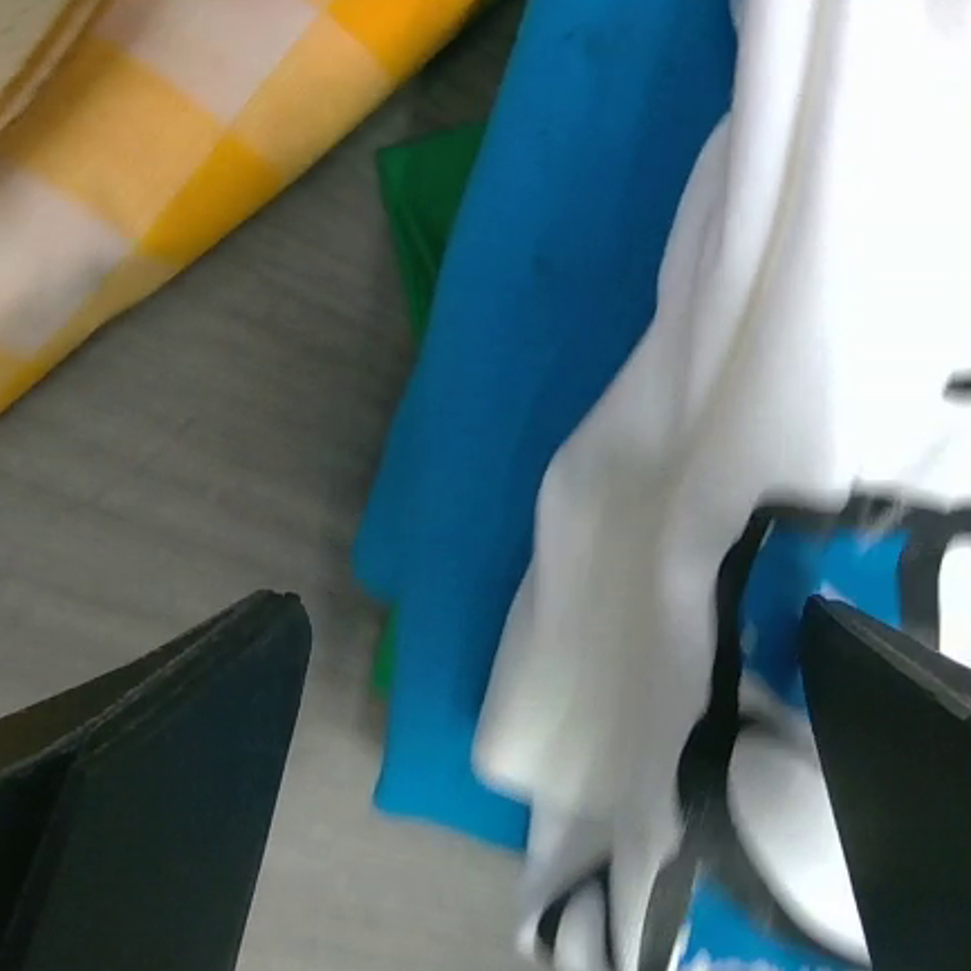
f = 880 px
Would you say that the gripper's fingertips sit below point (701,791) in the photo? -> No.
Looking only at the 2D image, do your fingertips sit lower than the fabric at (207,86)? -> Yes.
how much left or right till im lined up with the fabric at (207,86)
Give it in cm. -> Left 5.8 cm.
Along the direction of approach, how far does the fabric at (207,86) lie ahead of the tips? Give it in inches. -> About 2.7 in.
